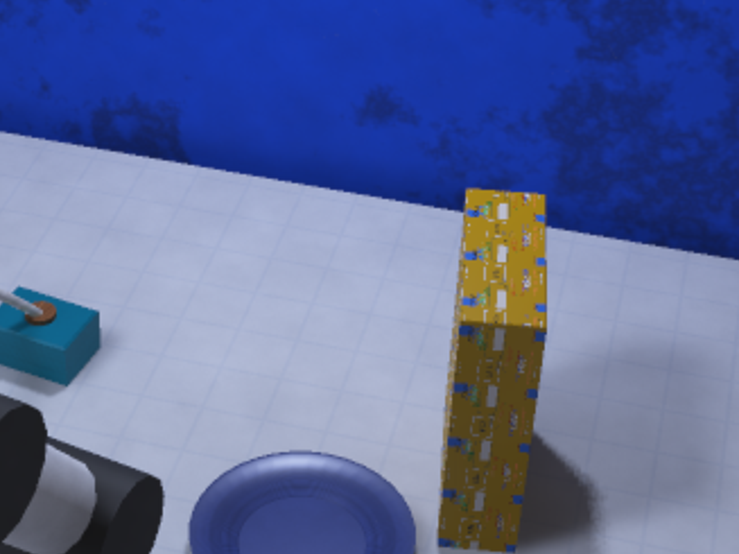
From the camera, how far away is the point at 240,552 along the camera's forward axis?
50.76 inches

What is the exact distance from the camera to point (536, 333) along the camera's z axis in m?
1.178

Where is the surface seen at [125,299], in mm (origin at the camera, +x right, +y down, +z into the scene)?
(-209, 19, 1517)

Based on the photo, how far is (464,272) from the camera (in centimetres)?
121.7

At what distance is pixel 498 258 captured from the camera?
1230 millimetres

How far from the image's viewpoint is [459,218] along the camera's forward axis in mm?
1633

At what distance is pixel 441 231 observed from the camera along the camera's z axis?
1.615 meters

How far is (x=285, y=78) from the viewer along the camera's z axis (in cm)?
162.8

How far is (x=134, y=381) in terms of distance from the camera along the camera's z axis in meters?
1.436
